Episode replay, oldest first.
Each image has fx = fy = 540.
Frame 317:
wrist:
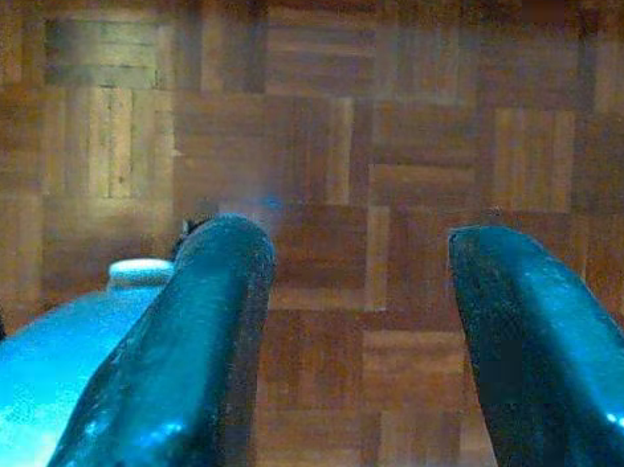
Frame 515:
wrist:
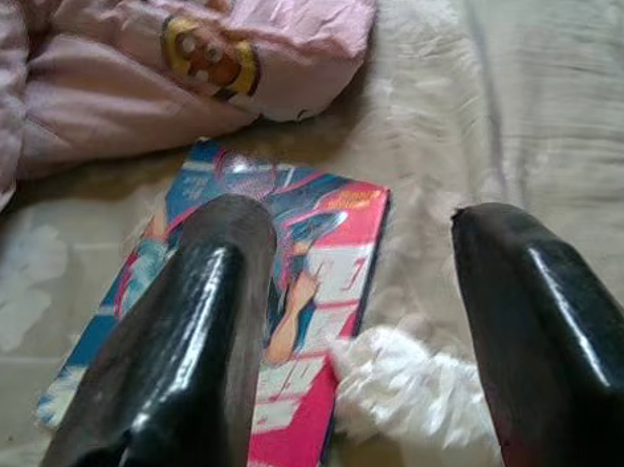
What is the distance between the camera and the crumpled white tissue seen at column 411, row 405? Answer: about 25.9 centimetres
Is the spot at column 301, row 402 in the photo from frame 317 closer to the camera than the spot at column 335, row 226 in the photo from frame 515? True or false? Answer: false
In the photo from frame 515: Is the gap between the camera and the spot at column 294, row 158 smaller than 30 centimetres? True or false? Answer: false
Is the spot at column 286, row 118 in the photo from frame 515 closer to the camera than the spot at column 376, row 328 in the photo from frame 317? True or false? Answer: true
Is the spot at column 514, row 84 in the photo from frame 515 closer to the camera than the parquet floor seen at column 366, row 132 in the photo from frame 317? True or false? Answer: true
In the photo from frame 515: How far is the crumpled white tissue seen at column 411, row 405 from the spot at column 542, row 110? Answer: about 31.4 centimetres
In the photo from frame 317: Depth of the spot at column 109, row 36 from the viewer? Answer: about 64.1 centimetres
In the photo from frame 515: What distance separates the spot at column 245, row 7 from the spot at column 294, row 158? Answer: about 17.4 centimetres
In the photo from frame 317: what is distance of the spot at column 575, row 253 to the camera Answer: about 69.9 centimetres
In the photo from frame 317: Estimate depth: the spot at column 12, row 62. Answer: about 64.2 centimetres
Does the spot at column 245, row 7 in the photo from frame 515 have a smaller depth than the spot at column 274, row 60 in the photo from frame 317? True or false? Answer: true
